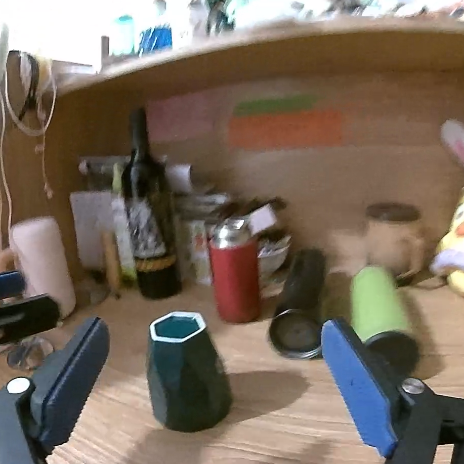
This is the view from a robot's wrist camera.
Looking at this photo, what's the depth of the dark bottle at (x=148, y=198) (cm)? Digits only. 44.2
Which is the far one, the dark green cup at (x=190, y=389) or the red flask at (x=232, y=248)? red flask
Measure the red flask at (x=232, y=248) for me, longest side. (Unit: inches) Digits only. 5.3
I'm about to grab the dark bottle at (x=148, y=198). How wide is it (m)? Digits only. 0.070
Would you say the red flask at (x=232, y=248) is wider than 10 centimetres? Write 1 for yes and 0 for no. 0
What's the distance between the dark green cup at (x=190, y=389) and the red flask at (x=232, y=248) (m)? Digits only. 0.185
